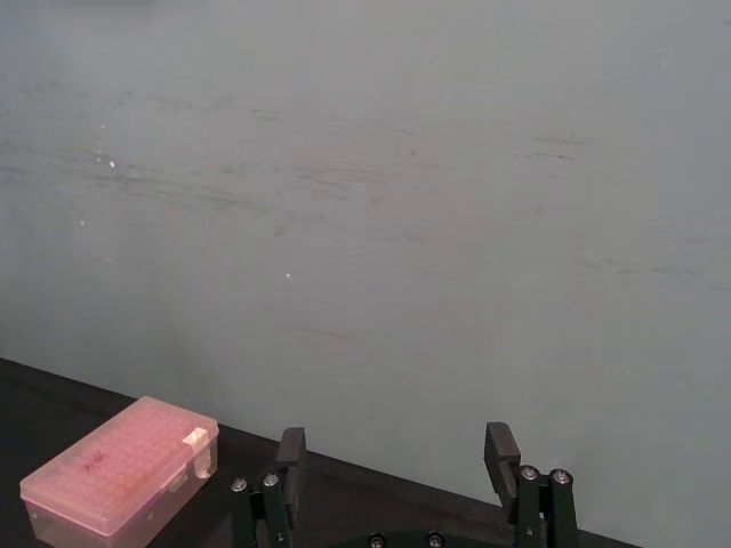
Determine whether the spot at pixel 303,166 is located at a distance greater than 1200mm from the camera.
No.
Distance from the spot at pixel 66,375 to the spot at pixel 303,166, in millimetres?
741mm.
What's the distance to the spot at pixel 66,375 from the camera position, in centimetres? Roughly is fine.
96cm.
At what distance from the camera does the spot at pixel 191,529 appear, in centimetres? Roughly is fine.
35cm.
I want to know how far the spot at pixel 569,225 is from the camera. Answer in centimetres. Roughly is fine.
56cm.
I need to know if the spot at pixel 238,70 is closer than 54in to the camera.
Yes.
